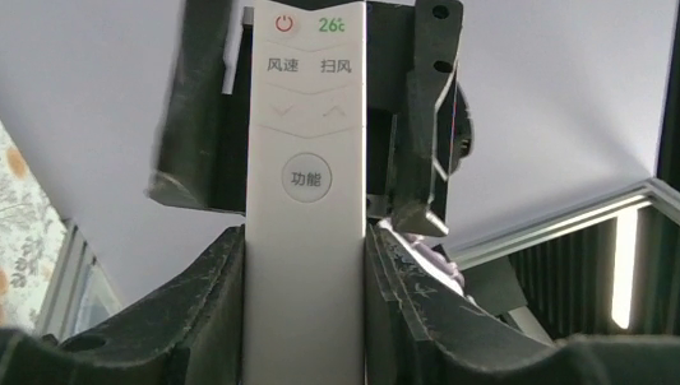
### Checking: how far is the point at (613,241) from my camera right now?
About 3.001 metres.

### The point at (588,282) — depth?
It's 3.238 metres away.

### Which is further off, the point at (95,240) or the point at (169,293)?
The point at (95,240) lies farther out.

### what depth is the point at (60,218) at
I'd estimate 0.760 metres.

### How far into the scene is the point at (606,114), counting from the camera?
0.882 metres from the camera.

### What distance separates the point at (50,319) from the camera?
0.622 metres.

